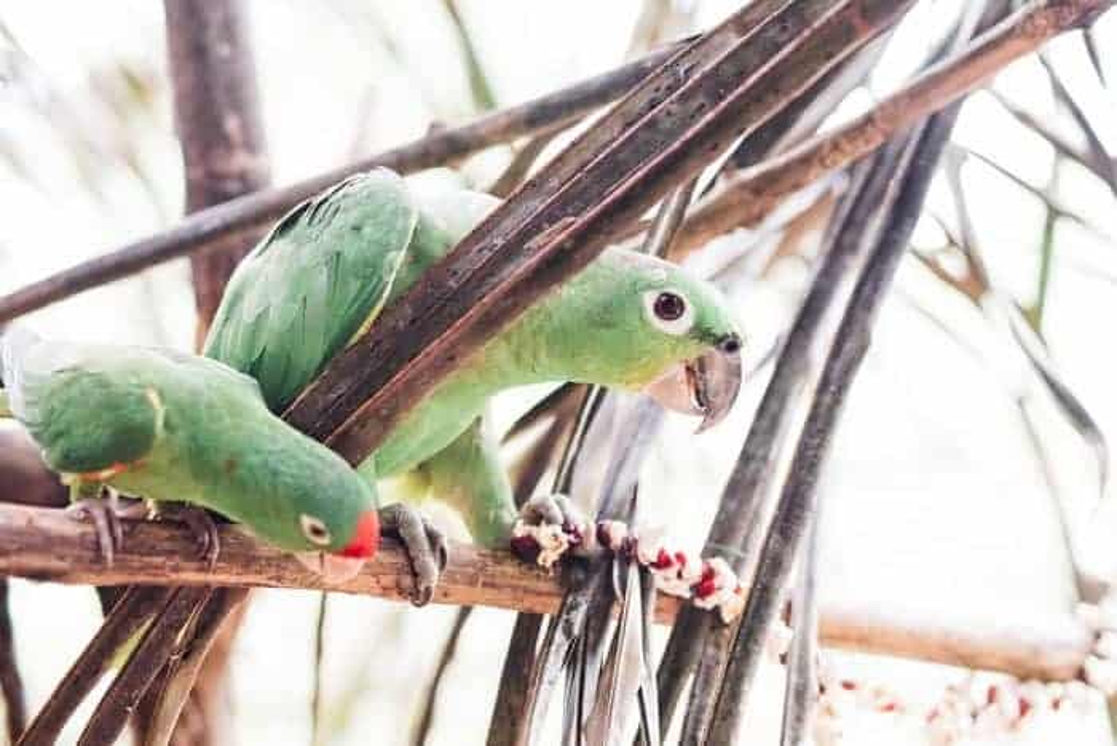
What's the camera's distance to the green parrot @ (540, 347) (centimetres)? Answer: 85.9 centimetres.
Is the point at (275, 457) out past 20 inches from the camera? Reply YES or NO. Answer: YES.
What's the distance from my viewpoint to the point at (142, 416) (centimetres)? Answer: The depth is 73.9 centimetres.
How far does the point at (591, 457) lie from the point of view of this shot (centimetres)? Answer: Roughly 91.2 centimetres.
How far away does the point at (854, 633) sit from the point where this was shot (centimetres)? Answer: I'd say 91.8 centimetres.
